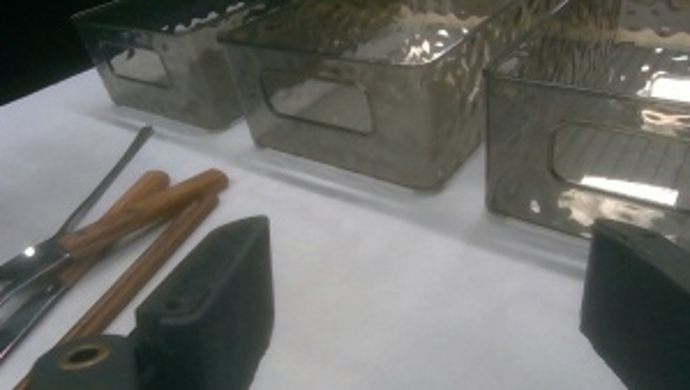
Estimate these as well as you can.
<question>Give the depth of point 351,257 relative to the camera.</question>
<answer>The depth is 25.0 cm.</answer>
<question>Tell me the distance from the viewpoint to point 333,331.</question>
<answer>About 21.4 cm from the camera.</answer>
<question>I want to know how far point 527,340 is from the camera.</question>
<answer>Roughly 19.3 cm from the viewpoint.</answer>
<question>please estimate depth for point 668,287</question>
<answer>I'd estimate 7.1 cm.</answer>
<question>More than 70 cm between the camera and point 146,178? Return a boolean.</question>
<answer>false</answer>
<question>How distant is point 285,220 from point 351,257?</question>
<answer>approx 5.3 cm</answer>
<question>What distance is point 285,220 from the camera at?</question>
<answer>Roughly 28.5 cm from the viewpoint.</answer>
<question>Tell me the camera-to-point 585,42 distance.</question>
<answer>Depth: 32.7 cm.</answer>
